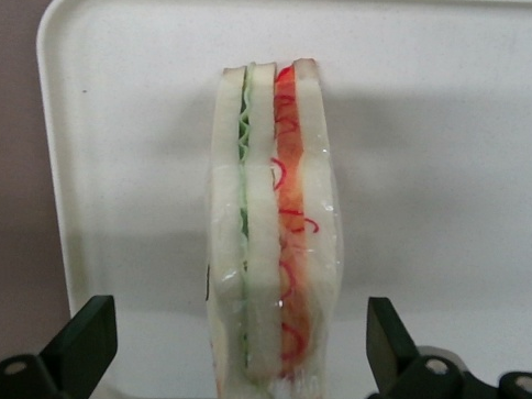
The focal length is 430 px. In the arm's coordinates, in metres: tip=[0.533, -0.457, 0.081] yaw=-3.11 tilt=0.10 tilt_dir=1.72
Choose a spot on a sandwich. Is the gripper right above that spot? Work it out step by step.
Sandwich: pixel (274, 237)
Where the gripper would land: (244, 302)
Offset right in the image: about 0.012 m
Offset up in the image: about 0.027 m
Image right, in the arm's axes = (cos(yaw), sin(yaw)) = (cos(-3.11), sin(-3.11)) = (-1.000, -0.032)
Image up, in the arm's axes = (-sin(yaw), cos(yaw)) = (0.032, -1.000)
Move = offset right * image right + offset up * image up = 0.012 * (-1.000, -0.032) + 0.027 * (0.032, -1.000) = (-0.011, -0.027) m
Goal = tip + move = (0.533, -0.457) + (-0.011, -0.027) = (0.522, -0.484) m
Distance to move = sqrt((-0.011)^2 + (-0.027)^2) = 0.029 m
Lined up (within 0.02 m)? 0.029 >= 0.02, so no
